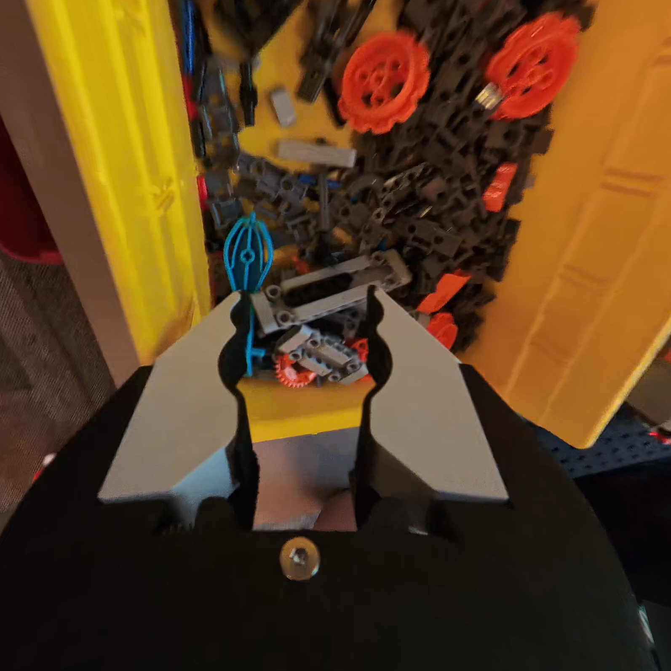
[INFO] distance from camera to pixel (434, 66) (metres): 0.154
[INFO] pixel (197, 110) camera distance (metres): 0.141
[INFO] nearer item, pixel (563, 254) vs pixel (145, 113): pixel (145, 113)
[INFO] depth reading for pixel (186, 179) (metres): 0.134
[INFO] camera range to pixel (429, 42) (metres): 0.150
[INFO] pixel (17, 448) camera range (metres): 1.020
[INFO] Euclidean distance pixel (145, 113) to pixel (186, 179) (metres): 0.042
